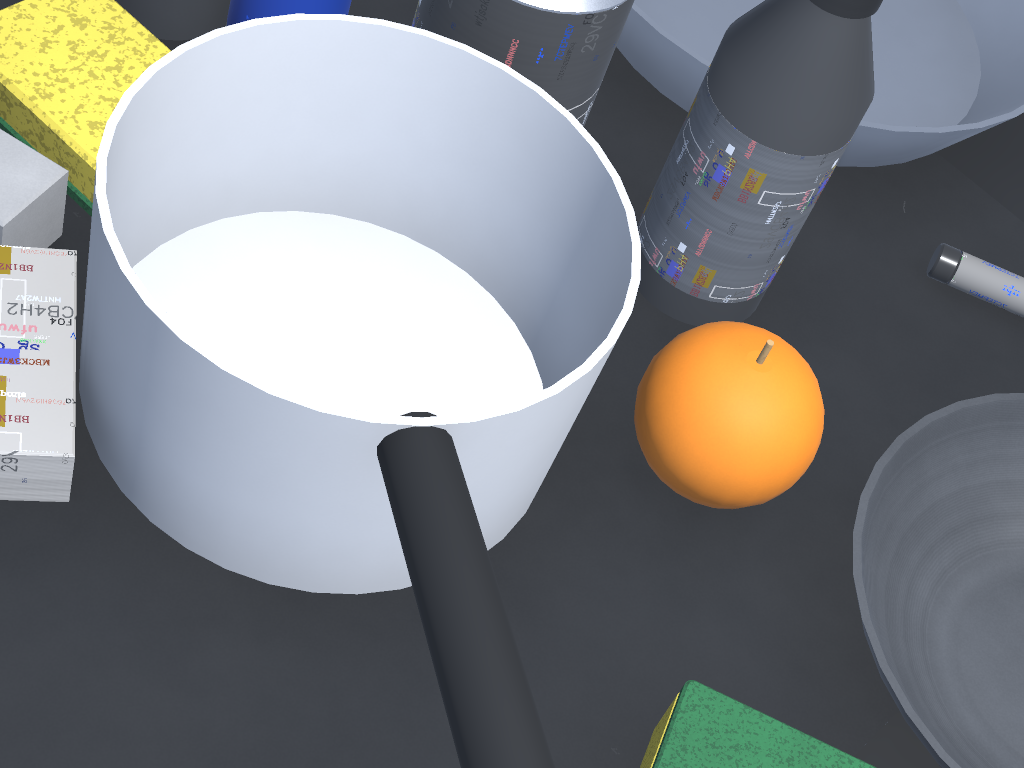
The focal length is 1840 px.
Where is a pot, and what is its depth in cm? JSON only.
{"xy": [361, 292], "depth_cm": 66.3}
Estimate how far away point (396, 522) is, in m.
0.50
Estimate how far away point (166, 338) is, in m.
0.52
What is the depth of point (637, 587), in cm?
62.0
